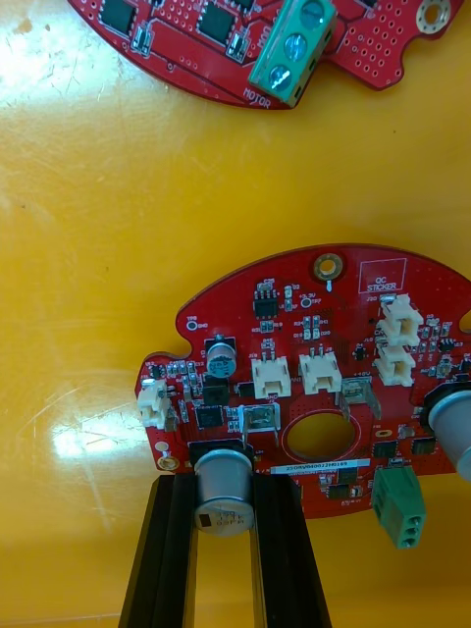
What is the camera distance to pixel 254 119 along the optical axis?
3.27 inches

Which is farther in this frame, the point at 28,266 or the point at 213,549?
the point at 213,549

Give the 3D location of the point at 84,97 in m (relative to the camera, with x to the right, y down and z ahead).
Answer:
(-0.030, -0.044, 0.081)

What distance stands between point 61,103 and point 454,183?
8.9 cm

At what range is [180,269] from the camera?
9.5 cm

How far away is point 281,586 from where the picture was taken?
70mm

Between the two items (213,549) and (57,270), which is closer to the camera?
(57,270)

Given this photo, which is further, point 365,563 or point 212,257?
point 365,563

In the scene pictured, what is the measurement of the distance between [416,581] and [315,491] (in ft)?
0.195

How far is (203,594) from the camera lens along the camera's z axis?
13.3cm

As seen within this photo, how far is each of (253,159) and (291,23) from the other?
1.04 inches

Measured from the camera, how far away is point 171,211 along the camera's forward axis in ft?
0.295

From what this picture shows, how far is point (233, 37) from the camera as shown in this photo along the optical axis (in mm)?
75

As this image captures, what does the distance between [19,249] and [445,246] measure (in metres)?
0.104

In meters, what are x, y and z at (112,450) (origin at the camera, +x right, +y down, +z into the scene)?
(-0.033, 0.043, 0.113)

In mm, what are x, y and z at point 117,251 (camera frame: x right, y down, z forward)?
(-26, -13, 93)

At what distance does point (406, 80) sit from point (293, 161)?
28mm

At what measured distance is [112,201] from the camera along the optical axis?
0.089 m

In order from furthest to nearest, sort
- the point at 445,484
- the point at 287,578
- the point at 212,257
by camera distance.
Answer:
the point at 445,484 > the point at 212,257 > the point at 287,578

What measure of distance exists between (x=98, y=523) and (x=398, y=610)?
0.354ft

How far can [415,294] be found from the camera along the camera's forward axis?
0.083 m

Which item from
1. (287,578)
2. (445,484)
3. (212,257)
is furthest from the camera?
(445,484)

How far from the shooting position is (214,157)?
8.6 cm
